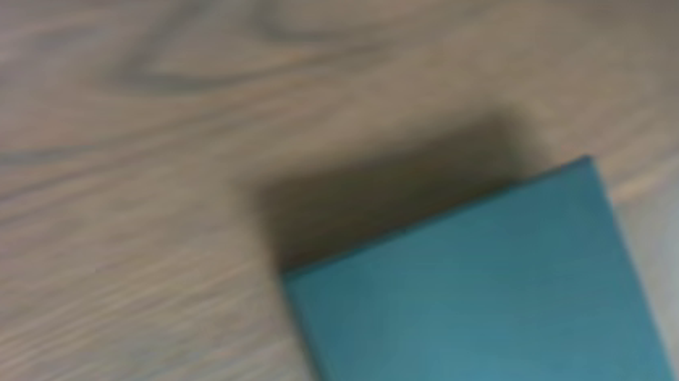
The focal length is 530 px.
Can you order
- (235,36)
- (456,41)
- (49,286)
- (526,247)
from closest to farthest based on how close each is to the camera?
(526,247) < (49,286) < (235,36) < (456,41)

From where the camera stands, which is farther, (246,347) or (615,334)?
(246,347)

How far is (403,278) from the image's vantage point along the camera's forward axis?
0.280 metres

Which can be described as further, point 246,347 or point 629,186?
point 629,186

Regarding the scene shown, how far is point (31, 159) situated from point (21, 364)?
121 mm

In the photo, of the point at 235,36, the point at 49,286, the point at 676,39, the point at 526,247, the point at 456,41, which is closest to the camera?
the point at 526,247

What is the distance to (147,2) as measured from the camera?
0.370 m

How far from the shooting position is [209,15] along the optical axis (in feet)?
1.231

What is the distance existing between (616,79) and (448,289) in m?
0.269

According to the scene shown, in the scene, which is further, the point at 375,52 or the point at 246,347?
the point at 375,52

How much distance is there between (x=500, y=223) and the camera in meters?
0.294

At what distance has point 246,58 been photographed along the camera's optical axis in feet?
1.227

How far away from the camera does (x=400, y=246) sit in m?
0.284

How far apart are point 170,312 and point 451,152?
22.1 cm

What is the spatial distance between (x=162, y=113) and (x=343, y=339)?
192 mm

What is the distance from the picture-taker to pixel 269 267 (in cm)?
35.3

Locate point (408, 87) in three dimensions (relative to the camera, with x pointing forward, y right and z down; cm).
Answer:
(39.0, 5.2, -7.5)

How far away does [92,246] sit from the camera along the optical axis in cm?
33.9

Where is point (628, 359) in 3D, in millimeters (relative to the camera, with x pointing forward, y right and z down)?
(295, 176, 103)

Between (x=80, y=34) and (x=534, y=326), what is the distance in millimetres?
333

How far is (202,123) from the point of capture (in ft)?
1.187

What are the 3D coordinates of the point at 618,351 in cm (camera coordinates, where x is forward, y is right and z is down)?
(29.4, 16.9, 9.8)

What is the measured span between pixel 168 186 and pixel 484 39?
255 mm
